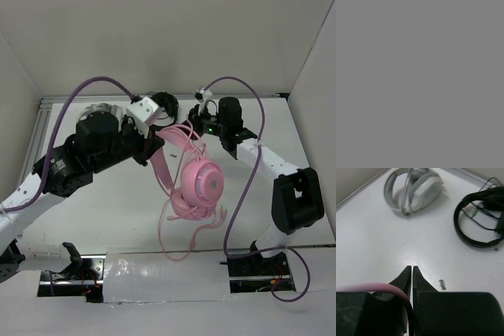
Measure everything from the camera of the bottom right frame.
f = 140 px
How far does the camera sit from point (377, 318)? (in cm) 3.8 centimetres
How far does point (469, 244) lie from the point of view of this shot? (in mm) 366 millimetres
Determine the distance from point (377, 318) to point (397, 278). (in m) 0.067 metres
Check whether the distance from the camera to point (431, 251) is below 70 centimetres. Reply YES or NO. YES
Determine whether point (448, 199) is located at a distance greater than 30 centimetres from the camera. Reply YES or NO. YES
